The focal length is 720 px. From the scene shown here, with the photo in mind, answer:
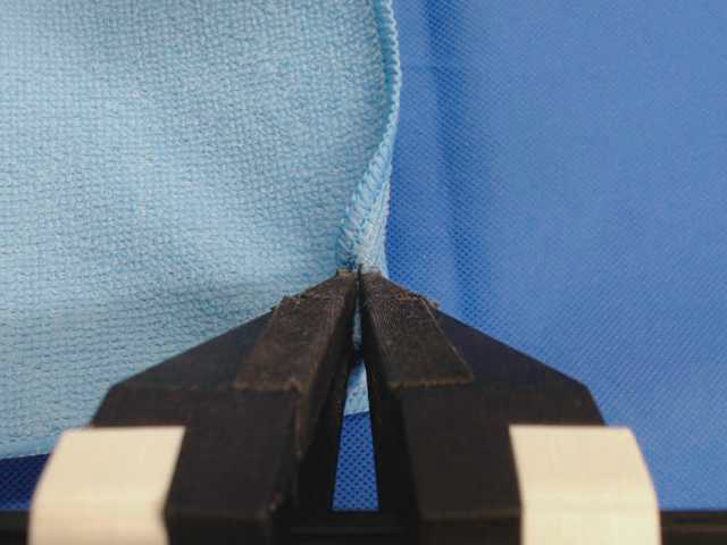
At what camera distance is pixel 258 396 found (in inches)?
3.53

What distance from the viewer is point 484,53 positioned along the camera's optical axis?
8.58 inches

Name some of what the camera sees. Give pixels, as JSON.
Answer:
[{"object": "hem", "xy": [367, 216]}]

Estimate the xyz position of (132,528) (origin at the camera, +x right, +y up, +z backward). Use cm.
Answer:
(-2.1, -2.5, -6.9)

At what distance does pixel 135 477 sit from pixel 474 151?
0.529 ft

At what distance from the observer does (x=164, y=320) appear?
0.593ft

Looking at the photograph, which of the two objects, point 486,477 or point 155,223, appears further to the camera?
point 155,223

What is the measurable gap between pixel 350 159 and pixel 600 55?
93mm

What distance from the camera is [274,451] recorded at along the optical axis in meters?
0.077

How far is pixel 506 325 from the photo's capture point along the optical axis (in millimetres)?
204

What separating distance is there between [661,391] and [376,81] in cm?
11.9

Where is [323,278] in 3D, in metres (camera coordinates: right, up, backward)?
(-0.007, -0.003, -0.183)

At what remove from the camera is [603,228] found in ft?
0.697

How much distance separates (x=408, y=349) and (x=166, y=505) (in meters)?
0.049

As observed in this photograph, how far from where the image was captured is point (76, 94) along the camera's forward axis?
7.48 inches

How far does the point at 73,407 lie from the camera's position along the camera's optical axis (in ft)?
0.576

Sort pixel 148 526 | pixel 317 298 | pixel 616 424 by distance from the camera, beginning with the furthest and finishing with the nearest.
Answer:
pixel 616 424 → pixel 317 298 → pixel 148 526

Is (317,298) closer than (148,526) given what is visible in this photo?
No
